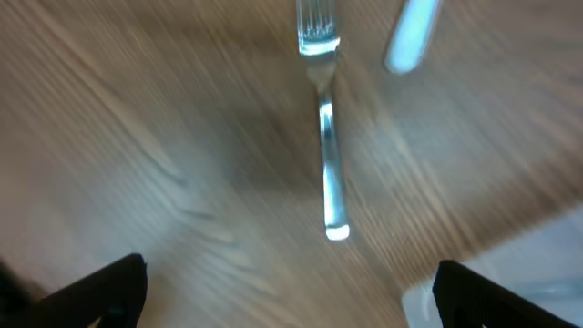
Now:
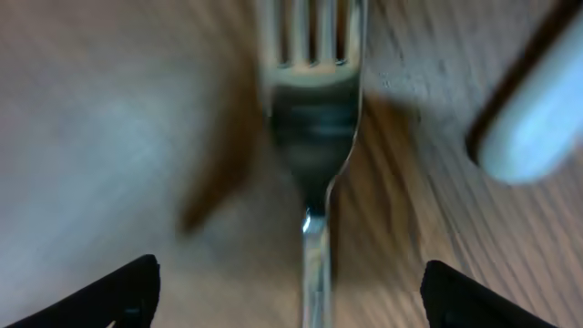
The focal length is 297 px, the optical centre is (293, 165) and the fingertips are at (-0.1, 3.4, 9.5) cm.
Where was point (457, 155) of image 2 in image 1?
[378, 67]
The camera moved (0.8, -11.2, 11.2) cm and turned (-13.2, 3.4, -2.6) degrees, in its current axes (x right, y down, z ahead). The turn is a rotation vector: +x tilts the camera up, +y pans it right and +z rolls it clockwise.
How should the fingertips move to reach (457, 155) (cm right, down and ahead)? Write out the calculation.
Same point in image 1: (378, 67)
Lens distortion: small
Without the rotation = (378, 67) rotated by (13.2, -3.4, 2.6) degrees = (374, -10)
Disparity in y = -10 - 155 = -165 px
Pixels from centre = -10 - 165 = -175 px
Depth = (focal length · move down - pixels from centre · move ahead) / disparity = (297 · (-11.2) - (-175) · 11.2) / (-165) = (-3326.4 - (-1960)) / (-165) = -1366.4 / (-165) = 8.3 cm
Right of the camera = (x - centre x) · depth / focal length = (457 - 293) · 8.3 / 297 = 4.6 cm
Down from the camera = (y - centre y) · depth / focal length = (155 - 165) · 8.3 / 297 = -0.3 cm
Offset = (right, down, depth) - fingertips = (4.6, -0.3, 8.3) - (-0.1, 3.4, 9.5) = (4.7, -3.7, -1.2) cm
Is that point where the fingertips would close? no
